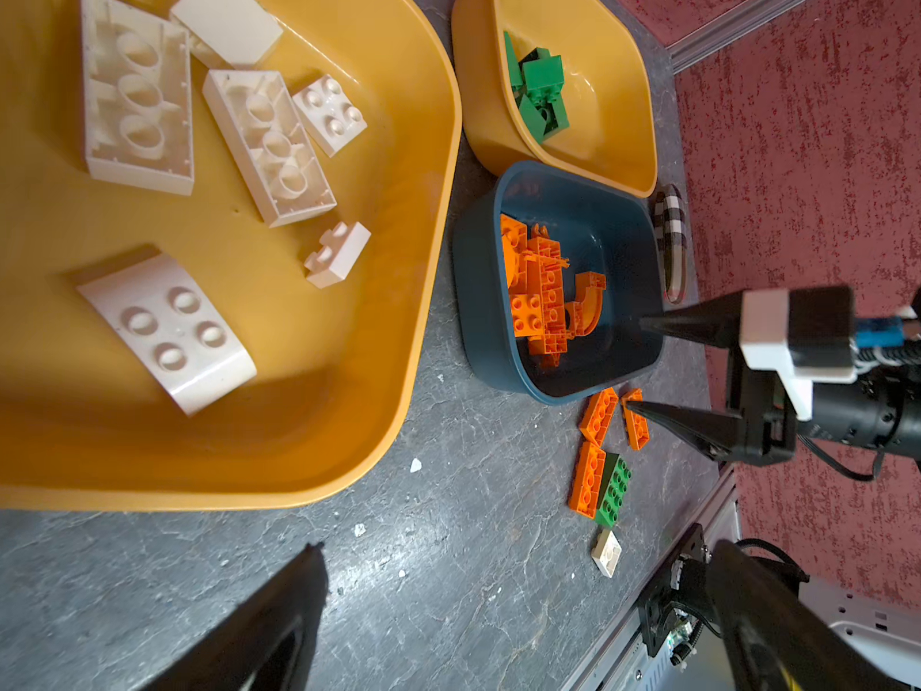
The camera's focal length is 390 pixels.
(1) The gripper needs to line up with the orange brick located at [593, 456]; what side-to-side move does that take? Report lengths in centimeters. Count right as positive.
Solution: 8
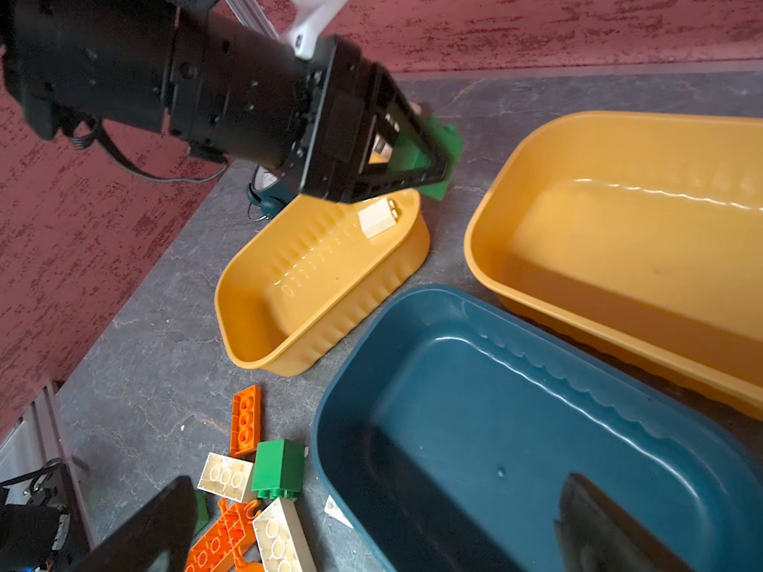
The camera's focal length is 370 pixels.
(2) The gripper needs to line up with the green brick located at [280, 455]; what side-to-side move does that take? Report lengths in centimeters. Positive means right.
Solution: -8
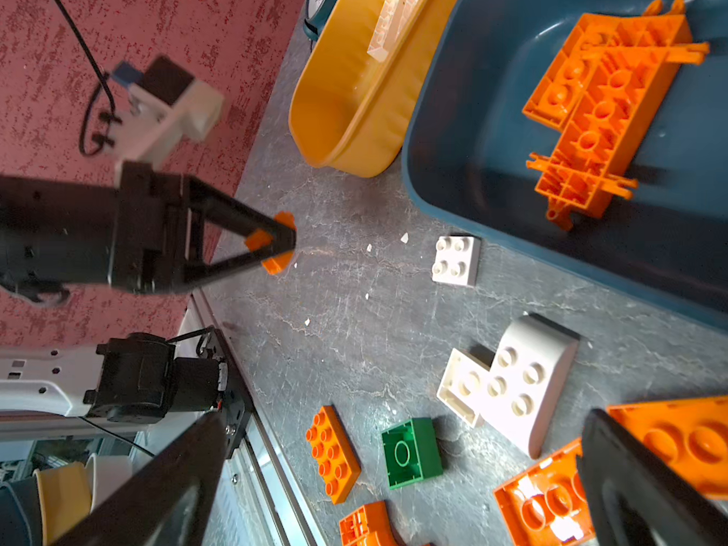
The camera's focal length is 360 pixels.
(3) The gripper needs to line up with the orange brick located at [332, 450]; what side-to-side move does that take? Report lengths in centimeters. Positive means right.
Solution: -5
